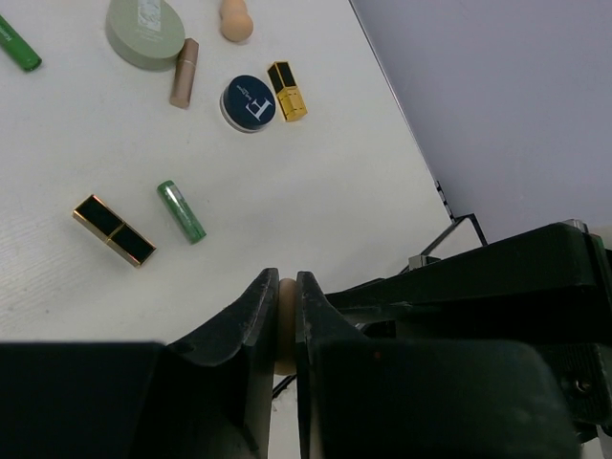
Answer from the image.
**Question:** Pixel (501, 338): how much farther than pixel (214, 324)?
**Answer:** ~0.054 m

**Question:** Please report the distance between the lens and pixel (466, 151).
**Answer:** ~0.660 m

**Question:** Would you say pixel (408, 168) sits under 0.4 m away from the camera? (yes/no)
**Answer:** No

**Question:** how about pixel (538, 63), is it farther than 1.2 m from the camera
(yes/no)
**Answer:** No

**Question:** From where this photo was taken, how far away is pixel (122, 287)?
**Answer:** ~0.350 m

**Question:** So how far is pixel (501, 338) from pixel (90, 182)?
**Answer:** ~0.357 m

